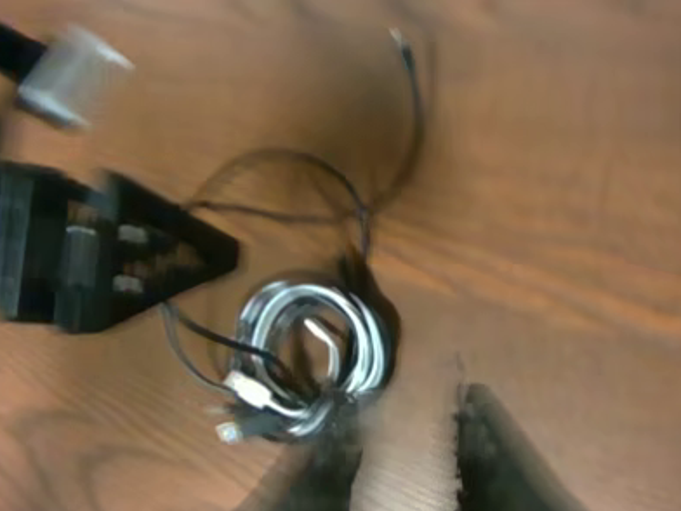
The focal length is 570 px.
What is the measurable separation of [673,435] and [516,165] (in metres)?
0.20

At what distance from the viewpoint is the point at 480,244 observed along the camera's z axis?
0.39 m

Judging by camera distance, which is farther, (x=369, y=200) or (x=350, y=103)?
(x=350, y=103)

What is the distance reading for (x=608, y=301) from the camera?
337 millimetres

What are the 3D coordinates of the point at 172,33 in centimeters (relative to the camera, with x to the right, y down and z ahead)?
(-18.1, -24.2, 62.8)

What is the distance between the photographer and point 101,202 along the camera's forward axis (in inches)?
9.17

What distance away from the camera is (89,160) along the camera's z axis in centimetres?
62.5

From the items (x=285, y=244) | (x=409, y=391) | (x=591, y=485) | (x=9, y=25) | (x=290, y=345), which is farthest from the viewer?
(x=9, y=25)

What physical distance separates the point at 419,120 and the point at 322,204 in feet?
0.34

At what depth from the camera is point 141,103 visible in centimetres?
61.5

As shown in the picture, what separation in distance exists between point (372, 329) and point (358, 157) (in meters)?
0.15

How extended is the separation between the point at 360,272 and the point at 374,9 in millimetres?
244

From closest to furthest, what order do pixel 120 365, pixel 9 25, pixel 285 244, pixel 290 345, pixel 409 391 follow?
1. pixel 409 391
2. pixel 290 345
3. pixel 285 244
4. pixel 120 365
5. pixel 9 25

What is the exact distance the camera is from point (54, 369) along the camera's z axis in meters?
0.55

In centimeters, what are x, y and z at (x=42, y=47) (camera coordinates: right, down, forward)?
(-13.4, -9.4, 26.5)

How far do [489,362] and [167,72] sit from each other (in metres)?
0.46

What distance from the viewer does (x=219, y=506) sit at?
0.43 m

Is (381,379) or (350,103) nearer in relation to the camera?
(381,379)

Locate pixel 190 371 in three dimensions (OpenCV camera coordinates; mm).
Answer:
(-121, 94, 477)

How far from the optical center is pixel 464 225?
1.309 ft

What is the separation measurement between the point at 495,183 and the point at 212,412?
0.917 feet

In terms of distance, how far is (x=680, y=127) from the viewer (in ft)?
1.13
